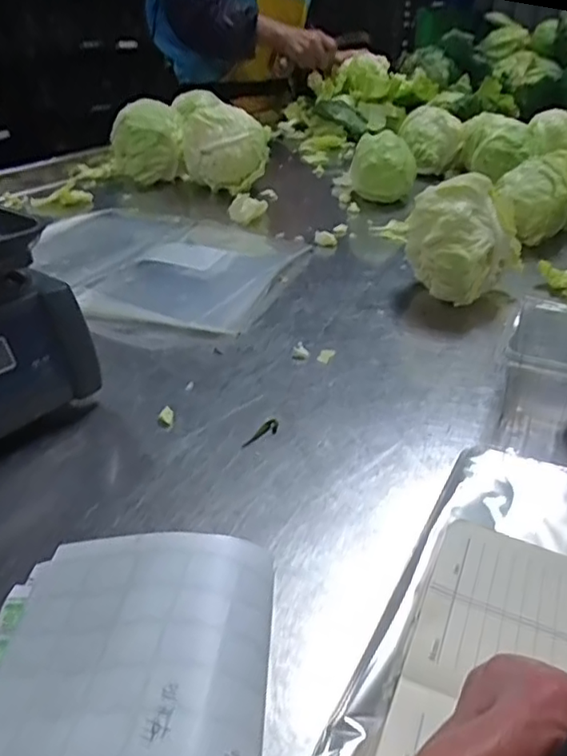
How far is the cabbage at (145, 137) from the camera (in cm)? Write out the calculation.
Edge pixels: (145, 98), (145, 186)
Actual size ~ 14.2 cm
Size in the image = 186 - 98 = 88 px
Focal length ~ 590 px
Depth = focal length * actual size / size in the image = 590 * 14.2 / 88 = 95.2 cm
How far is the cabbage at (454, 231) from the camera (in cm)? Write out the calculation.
Edge pixels: (419, 193), (497, 282)
Actual size ~ 12.7 cm
Size in the image = sqrt((497 - 419)**2 + (282 - 193)**2) = 118 px
Depth = focal length * actual size / size in the image = 590 * 12.7 / 118 = 63.5 cm
